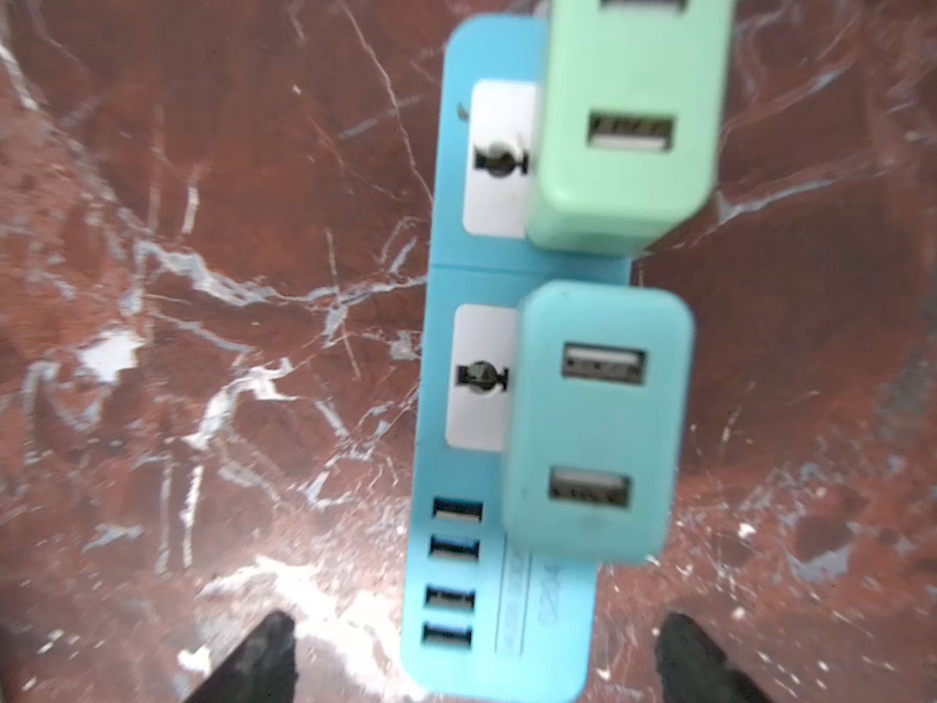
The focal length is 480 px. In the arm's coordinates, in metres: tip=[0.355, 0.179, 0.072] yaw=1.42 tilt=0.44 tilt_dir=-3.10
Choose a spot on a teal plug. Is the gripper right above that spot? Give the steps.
Teal plug: at (596, 422)
Going straight down, the gripper lands at: (475, 567)
Error right in the picture ≈ 0.022 m
Error up in the picture ≈ 0.042 m
Picture right, in the arm's axes = (cos(yaw), sin(yaw)) = (cos(1.42), sin(1.42)) = (0.150, 0.989)
Picture up, in the arm's axes = (-sin(yaw), cos(yaw)) = (-0.989, 0.150)
Move = error right × picture right + error up × picture up = 0.022 × (0.150, 0.989) + 0.042 × (-0.989, 0.150) = (-0.038, 0.028) m
Goal = tip + move = (0.355, 0.179) + (-0.038, 0.028) = (0.317, 0.207) m
Length of the move = √((-0.038)² + 0.028²) = 0.047 m
Lined up (within 0.02 m)? 0.047 ≥ 0.02, so no
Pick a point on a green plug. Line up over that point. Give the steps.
Green plug: at (629, 85)
Going straight down, the gripper lands at: (475, 567)
Error right in the picture ≈ 0.026 m
Error up in the picture ≈ 0.088 m
Picture right, in the arm's axes = (cos(yaw), sin(yaw)) = (cos(1.42), sin(1.42)) = (0.150, 0.989)
Picture up, in the arm's axes = (-sin(yaw), cos(yaw)) = (-0.989, 0.150)
Move = error right × picture right + error up × picture up = 0.026 × (0.150, 0.989) + 0.088 × (-0.989, 0.150) = (-0.083, 0.039) m
Goal = tip + move = (0.355, 0.179) + (-0.083, 0.039) = (0.272, 0.218) m
Length of the move = √((-0.083)² + 0.039²) = 0.092 m
Lined up to begin with (within 0.02 m)? 0.092 ≥ 0.02, so no
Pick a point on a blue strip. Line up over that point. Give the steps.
Blue strip: at (485, 271)
Going straight down, the gripper lands at: (475, 567)
Error right in the picture ≈ 0.004 m
Error up in the picture ≈ 0.069 m
Picture right, in the arm's axes = (cos(yaw), sin(yaw)) = (cos(1.42), sin(1.42)) = (0.150, 0.989)
Picture up, in the arm's axes = (-sin(yaw), cos(yaw)) = (-0.989, 0.150)
Move = error right × picture right + error up × picture up = 0.004 × (0.150, 0.989) + 0.069 × (-0.989, 0.150) = (-0.068, 0.014) m
Goal = tip + move = (0.355, 0.179) + (-0.068, 0.014) = (0.287, 0.193) m
Length of the move = √((-0.068)² + 0.014²) = 0.069 m
Lined up to begin with (within 0.02 m)? 0.069 ≥ 0.02, so no
